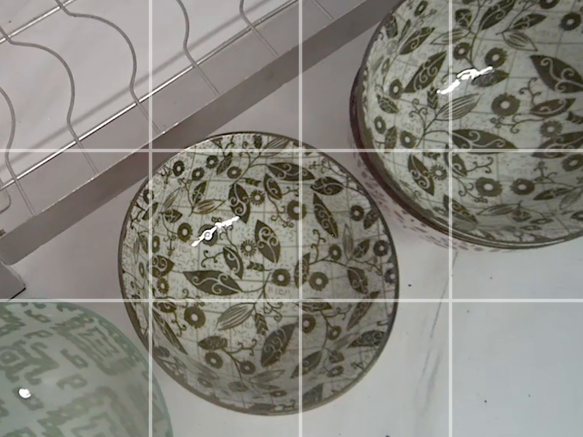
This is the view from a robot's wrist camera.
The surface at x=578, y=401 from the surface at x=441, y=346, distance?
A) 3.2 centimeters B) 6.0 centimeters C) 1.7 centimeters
B)
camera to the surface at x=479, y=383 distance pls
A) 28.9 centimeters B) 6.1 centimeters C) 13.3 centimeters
A)
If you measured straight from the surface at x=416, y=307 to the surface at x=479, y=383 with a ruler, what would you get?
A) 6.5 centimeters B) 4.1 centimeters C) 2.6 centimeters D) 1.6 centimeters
B)
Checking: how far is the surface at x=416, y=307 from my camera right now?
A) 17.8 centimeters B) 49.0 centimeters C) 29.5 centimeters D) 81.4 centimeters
C)
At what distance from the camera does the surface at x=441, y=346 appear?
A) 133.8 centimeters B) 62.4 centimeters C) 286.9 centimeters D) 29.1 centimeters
D)
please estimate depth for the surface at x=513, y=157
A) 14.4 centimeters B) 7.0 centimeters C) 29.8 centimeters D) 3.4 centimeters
C)
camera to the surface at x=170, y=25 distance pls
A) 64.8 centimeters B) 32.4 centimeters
B)
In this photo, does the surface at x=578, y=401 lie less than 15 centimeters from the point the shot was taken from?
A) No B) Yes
A)
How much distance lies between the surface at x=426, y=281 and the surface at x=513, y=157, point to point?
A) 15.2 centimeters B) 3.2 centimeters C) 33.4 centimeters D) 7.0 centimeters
D)
